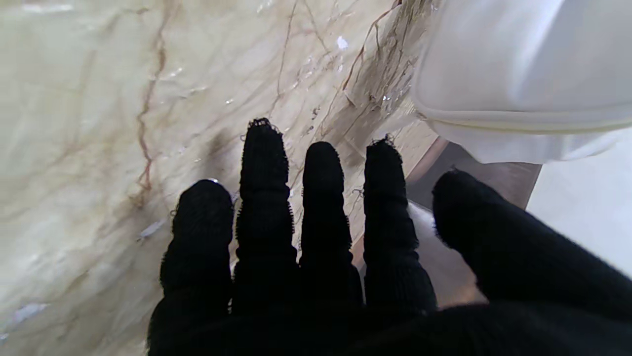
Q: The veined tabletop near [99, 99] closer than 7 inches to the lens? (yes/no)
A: yes
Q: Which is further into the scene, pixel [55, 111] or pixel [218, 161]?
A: pixel [218, 161]
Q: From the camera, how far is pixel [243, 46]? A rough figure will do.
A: about 5 inches
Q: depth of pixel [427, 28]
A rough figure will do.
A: about 10 inches
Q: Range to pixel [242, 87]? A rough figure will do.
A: about 5 inches
